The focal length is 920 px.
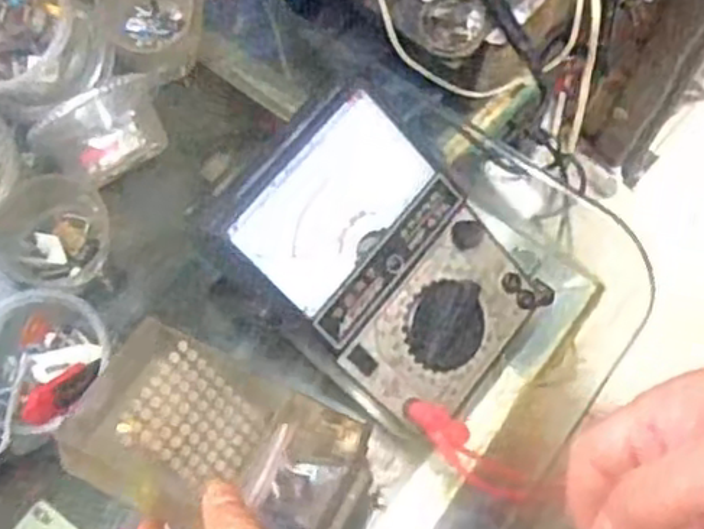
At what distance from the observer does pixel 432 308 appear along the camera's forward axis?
476 mm

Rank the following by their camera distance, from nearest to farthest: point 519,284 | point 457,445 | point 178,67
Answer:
1. point 457,445
2. point 519,284
3. point 178,67

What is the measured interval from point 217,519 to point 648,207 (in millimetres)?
1277

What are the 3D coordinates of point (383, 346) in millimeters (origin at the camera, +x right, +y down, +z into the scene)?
(16, 41, 465)

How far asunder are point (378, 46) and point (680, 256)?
0.955 metres

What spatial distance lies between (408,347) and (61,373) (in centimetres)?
19.1

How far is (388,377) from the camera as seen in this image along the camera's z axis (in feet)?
1.531

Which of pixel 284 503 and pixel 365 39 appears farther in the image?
pixel 365 39

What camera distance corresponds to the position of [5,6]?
1.740 ft

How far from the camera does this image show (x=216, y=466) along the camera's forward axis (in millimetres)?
462

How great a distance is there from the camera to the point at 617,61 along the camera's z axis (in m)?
1.383

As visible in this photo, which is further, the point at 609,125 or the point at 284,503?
the point at 609,125

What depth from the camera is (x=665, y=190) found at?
1.539 meters

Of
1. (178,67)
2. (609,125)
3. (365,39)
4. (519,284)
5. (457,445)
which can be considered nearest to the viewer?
(457,445)

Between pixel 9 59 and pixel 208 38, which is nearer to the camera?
pixel 9 59

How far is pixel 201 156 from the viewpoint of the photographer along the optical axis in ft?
2.142

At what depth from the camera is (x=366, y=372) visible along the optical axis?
46.3 centimetres

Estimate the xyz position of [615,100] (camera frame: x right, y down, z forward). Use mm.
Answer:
(405, -252, 1412)

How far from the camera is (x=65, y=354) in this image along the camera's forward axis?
1.673 feet

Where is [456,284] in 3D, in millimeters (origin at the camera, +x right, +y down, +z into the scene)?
(54, 10, 479)

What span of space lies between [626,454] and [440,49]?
380 mm

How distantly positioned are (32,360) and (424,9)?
0.368 metres

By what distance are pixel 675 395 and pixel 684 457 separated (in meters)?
0.042
